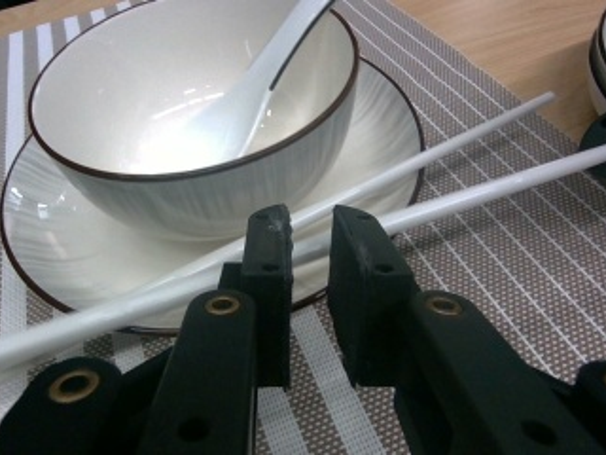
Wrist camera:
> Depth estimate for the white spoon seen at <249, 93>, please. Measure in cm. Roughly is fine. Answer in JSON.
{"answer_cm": 16}
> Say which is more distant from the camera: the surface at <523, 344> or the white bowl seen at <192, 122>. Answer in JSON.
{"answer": "white bowl seen at <192, 122>"}
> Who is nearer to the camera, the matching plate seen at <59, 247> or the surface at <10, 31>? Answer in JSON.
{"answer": "matching plate seen at <59, 247>"}
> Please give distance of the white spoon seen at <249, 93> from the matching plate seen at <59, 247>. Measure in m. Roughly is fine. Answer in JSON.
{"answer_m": 0.10}
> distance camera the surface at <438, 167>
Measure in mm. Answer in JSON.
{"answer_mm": 204}
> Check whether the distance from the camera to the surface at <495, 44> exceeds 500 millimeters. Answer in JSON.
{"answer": false}
